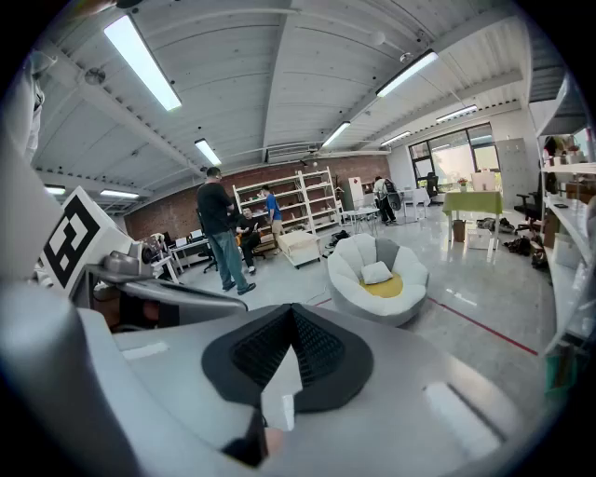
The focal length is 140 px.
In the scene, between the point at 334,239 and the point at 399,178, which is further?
the point at 399,178

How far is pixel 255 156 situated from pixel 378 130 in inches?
163.85

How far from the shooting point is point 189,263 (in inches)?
153.01

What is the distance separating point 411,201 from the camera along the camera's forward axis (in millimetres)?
2859

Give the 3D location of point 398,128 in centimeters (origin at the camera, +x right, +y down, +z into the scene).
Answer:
(304.9, -319.7, 298.1)

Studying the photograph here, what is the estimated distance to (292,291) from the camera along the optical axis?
5.423 ft

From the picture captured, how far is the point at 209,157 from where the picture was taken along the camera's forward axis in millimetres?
2500

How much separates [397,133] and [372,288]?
571.9 centimetres

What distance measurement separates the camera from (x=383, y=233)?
285.4 centimetres

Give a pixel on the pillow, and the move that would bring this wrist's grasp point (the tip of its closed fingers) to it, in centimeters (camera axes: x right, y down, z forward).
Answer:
(376, 273), offset (66.9, 25.0, 92.0)

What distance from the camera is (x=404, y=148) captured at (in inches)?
165.35

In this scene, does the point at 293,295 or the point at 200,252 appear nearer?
the point at 293,295

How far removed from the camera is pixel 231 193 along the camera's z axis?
13.679ft

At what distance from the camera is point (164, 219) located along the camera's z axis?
145.00 inches

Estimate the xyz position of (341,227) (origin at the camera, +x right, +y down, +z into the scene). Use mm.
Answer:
(1429, -258, 4208)

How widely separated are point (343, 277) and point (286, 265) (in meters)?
1.572

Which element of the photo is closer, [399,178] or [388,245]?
[388,245]

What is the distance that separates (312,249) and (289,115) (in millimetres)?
2706

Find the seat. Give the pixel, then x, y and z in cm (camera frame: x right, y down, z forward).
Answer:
[394,305], at (64.9, 45.1, 75.2)
